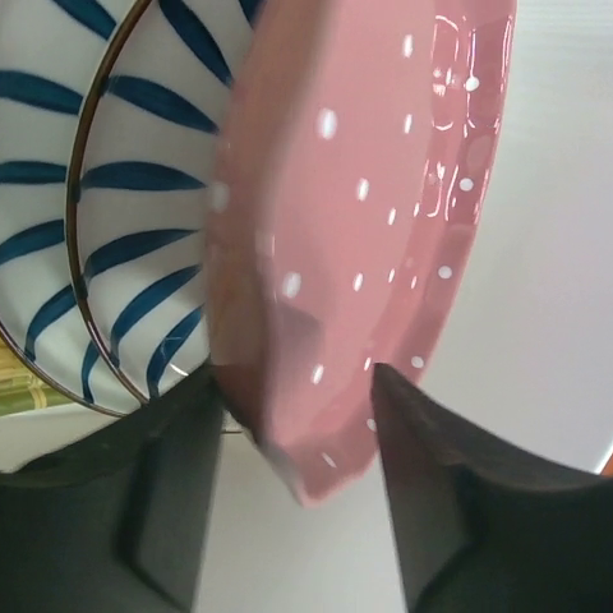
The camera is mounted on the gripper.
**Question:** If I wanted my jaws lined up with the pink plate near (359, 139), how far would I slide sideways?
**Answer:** 1.9 cm right.

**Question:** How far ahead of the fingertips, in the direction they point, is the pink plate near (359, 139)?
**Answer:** About 6.3 cm.

